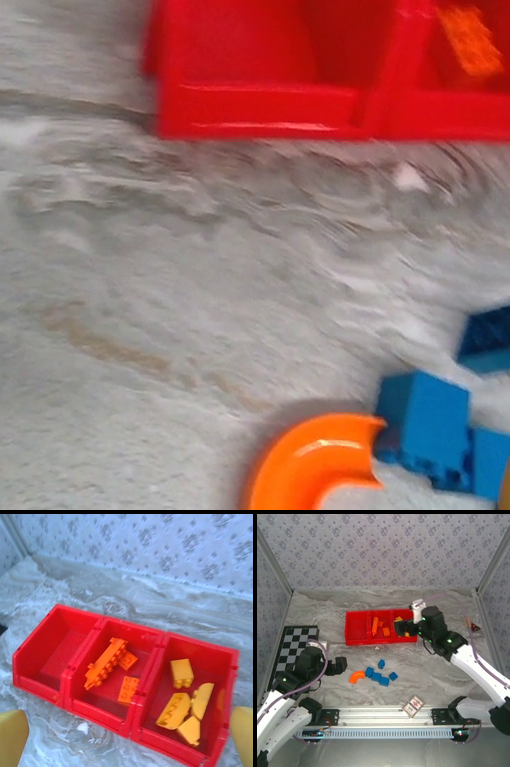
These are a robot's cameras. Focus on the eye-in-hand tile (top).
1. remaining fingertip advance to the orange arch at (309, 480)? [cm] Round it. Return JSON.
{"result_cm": 12}
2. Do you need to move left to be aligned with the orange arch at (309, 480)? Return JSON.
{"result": false}
